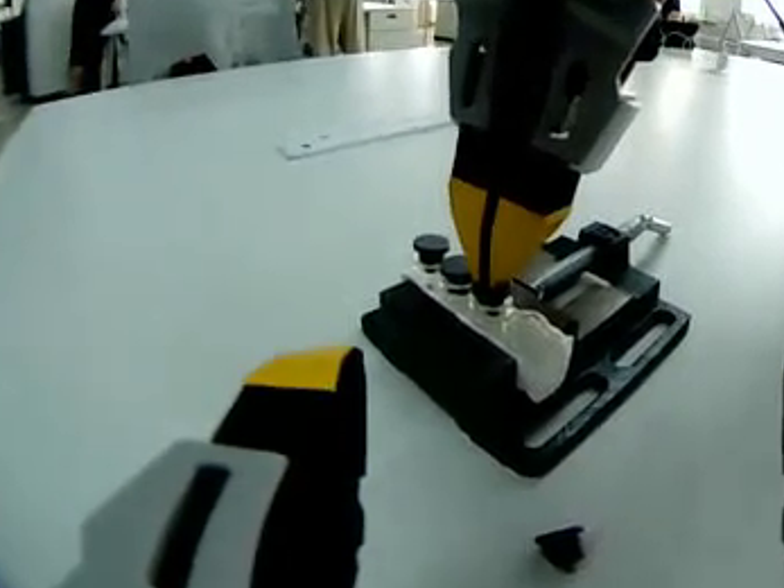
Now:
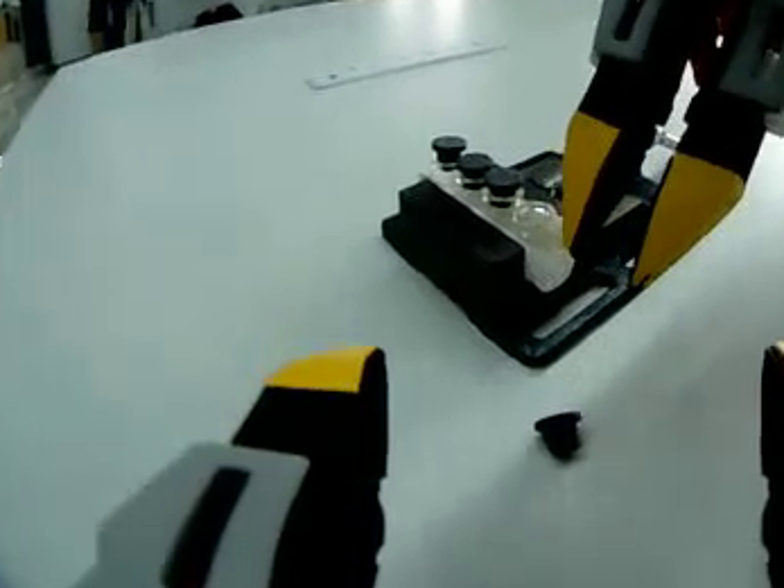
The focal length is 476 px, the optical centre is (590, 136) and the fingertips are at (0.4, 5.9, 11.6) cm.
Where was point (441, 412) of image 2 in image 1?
[436, 520]
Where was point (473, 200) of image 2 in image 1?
[458, 306]
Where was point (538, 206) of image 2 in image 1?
[529, 316]
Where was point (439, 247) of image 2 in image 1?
[424, 352]
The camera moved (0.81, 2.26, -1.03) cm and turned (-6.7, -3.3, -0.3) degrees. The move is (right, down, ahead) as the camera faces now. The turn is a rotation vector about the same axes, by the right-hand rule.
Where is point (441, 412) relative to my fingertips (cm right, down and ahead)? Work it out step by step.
In image 1: (436, 520)
Lens distortion: too large to triangulate
Estimated depth ≈ 16.8 cm
Right of the camera ≈ -6.2 cm
Down from the camera ≈ 11.6 cm
From the fingertips = (right, down, depth) − fingertips = (-6.2, 11.6, 16.8) − (0.4, 5.9, 11.6) = (-6.6, 5.7, 5.2) cm
Would the fingertips close on that exact spot? no
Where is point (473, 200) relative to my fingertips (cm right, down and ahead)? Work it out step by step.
In image 1: (458, 306)
Lens distortion: too large to triangulate
Estimated depth ≈ 23.0 cm
Right of the camera ≈ -5.8 cm
Down from the camera ≈ 3.2 cm
From the fingertips = (right, down, depth) − fingertips = (-5.8, 3.2, 23.0) − (0.4, 5.9, 11.6) = (-6.2, -2.7, 11.4) cm
Would the fingertips close on that exact spot? no
